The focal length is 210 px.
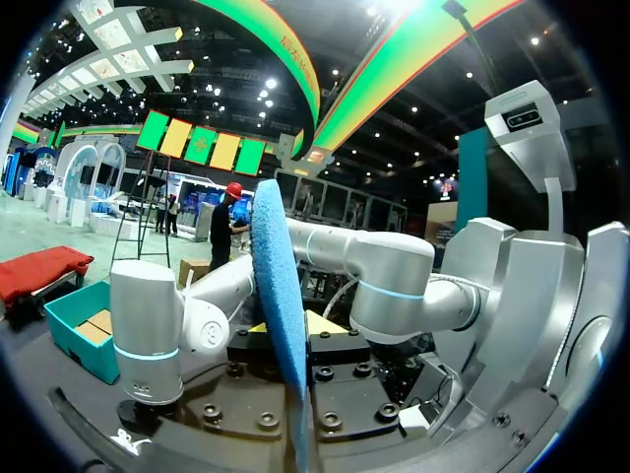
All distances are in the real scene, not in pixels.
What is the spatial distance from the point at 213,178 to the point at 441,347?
25.360ft

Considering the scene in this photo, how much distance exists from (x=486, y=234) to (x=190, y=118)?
341.47 inches

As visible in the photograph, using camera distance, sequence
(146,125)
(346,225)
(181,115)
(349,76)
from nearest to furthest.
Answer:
(346,225) → (349,76) → (146,125) → (181,115)

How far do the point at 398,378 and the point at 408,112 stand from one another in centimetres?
593.9

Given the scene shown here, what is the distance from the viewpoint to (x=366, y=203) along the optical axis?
8.004 ft

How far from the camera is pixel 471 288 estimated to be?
12.81 inches

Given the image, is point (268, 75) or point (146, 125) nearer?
point (268, 75)

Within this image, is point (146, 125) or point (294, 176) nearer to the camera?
point (294, 176)

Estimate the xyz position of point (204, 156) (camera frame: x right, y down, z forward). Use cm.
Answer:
(-372.3, -285.4, 642.5)

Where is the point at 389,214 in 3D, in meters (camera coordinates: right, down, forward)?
(1.020, -0.272, 2.480)

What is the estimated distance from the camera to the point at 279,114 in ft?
19.455

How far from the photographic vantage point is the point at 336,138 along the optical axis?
18.792ft

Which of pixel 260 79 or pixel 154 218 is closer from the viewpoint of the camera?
pixel 260 79

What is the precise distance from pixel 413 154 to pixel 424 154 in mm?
414

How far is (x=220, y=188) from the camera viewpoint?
6779mm

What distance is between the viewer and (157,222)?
5279mm

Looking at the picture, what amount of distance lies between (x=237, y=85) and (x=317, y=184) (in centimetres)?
490.6

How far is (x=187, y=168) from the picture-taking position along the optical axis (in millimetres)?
6468

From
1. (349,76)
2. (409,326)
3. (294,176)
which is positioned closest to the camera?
(409,326)

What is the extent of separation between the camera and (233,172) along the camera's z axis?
22.529 feet

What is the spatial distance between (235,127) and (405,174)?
6.613 metres

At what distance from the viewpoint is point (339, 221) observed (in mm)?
2386

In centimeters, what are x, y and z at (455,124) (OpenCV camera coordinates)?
(403.5, -305.2, 404.8)
